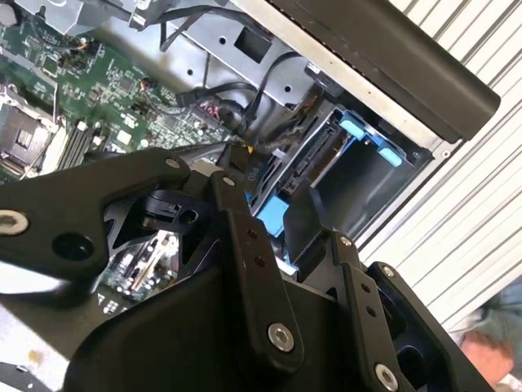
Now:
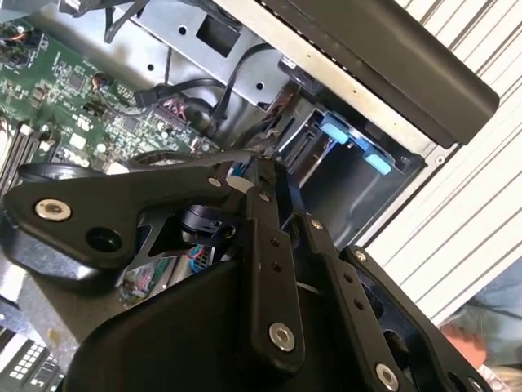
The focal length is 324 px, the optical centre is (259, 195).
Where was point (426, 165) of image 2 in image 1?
[433, 158]
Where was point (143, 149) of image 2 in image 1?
[180, 144]
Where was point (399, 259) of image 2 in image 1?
[416, 256]
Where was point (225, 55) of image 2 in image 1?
[258, 62]
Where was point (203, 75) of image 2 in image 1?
[237, 79]
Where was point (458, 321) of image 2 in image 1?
[484, 328]
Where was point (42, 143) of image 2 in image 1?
[95, 138]
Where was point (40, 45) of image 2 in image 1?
[98, 53]
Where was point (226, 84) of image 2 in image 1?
[258, 87]
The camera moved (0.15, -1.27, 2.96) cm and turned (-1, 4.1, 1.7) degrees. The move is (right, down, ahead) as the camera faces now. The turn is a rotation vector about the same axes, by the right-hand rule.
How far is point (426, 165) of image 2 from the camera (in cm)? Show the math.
Match in image 1: (433, 158)
Lens distortion: small
Without the rotation = (433, 158) rotated by (1, -4.1, -1.7) degrees = (403, 149)
Parallax in x = 403 - 426 = -23 px
Pixels from centre = 403 - 259 = 144 px
Depth = (focal length * move right - pixels from centre * move ahead) / parallax = (324 * 0.15 - 144 * 2.96) / (-23) = (48.6 - 426.24) / (-23) = -377.64 / (-23) = 16.4 cm
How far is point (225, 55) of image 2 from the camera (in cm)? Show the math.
Match in image 1: (258, 62)
Lens distortion: small
Without the rotation = (258, 62) rotated by (1, -4.1, -1.7) degrees = (231, 55)
Parallax in x = 231 - 225 = 6 px, too small to triangulate
Depth by eye: about 21.6 cm
